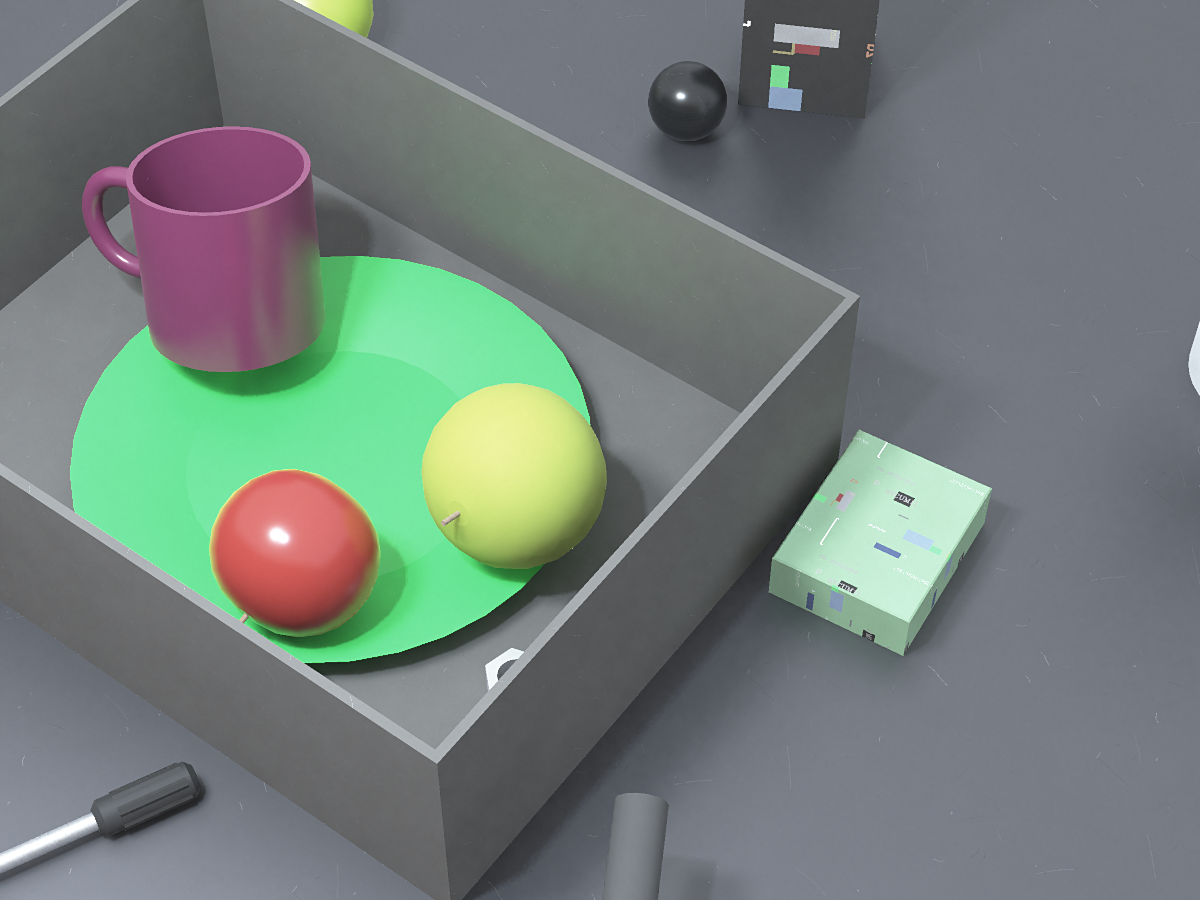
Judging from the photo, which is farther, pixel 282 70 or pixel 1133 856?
pixel 282 70

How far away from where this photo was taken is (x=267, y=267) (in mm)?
1092

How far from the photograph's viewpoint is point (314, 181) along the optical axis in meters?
1.254

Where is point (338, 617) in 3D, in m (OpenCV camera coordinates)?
(-0.114, 0.073, 1.027)

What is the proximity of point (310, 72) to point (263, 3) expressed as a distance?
0.137 ft

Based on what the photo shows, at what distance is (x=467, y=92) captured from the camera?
44.39 inches

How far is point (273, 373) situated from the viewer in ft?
3.822

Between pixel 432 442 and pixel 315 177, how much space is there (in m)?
0.267

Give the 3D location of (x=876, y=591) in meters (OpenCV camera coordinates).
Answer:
(0.125, 0.064, 1.058)

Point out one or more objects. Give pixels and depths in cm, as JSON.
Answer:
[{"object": "mug", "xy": [225, 260], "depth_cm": 108.1}, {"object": "box", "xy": [879, 541], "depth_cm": 107.5}]

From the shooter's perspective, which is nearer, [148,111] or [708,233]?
[708,233]

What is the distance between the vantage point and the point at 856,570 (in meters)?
1.065

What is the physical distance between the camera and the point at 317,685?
3.011ft

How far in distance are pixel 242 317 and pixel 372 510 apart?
109mm

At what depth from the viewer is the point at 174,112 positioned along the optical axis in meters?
1.238

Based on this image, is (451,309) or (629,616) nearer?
(629,616)

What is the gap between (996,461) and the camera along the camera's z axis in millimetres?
1141

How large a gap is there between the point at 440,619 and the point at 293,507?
0.093 metres
